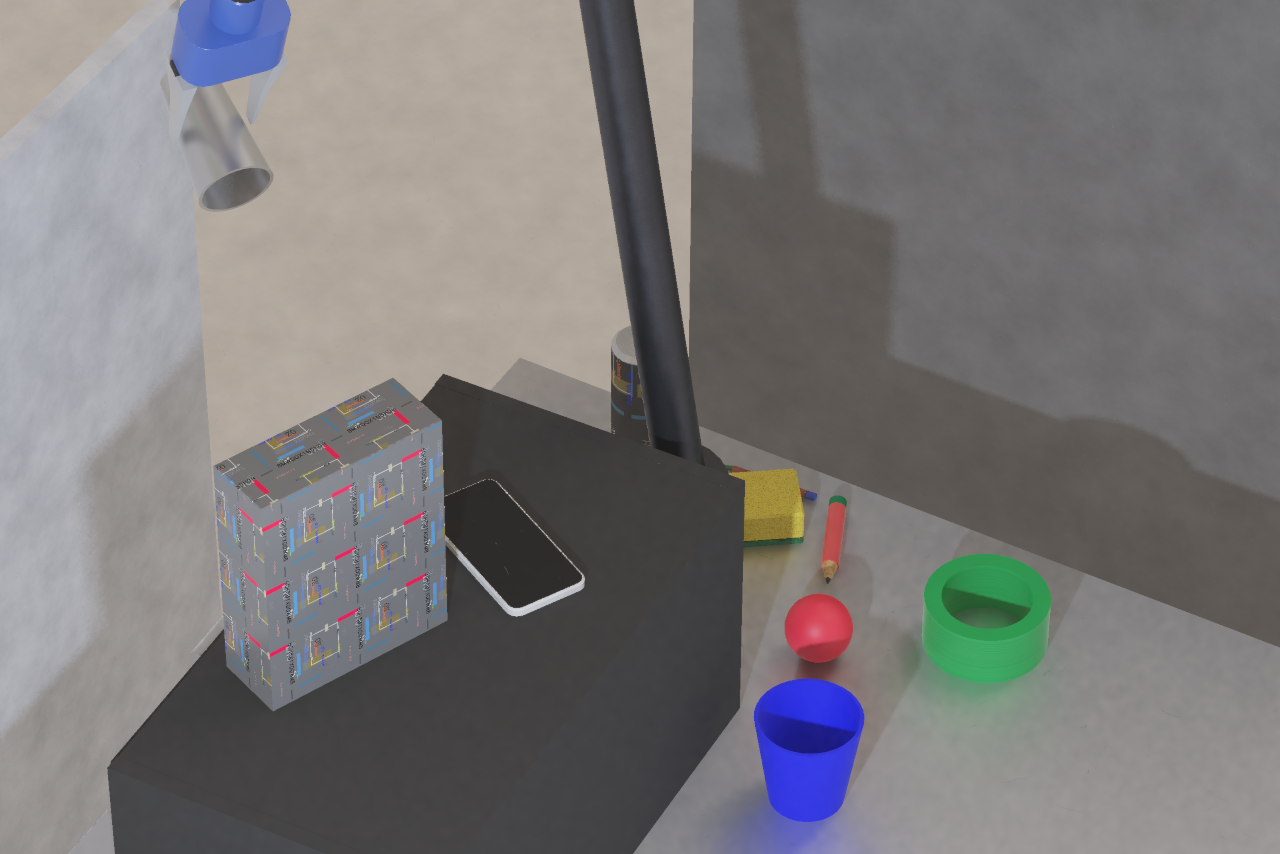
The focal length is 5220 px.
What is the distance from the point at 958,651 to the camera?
427.8cm

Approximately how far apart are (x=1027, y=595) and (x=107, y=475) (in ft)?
3.02

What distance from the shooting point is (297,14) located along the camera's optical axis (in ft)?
20.23

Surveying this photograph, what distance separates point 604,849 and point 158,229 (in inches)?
34.72

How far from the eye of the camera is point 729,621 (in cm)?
417.7

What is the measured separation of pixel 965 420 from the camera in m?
4.84

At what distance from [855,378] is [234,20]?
95.1 cm

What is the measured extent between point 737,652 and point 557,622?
0.27 m

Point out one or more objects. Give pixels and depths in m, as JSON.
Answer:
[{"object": "marker", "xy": [833, 536], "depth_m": 4.403}, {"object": "ball", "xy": [818, 628], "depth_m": 4.272}]

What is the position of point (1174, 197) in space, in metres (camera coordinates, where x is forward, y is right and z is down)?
(4.543, 0.465, -0.200)

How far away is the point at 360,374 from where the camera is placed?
18.634 ft

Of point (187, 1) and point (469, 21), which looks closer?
point (187, 1)

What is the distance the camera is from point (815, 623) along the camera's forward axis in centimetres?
427.2

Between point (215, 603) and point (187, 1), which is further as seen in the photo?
point (215, 603)

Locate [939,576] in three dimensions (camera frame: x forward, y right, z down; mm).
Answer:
(4318, 248, 124)

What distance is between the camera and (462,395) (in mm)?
4189

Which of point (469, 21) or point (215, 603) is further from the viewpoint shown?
point (469, 21)

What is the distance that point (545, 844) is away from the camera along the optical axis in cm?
395.7
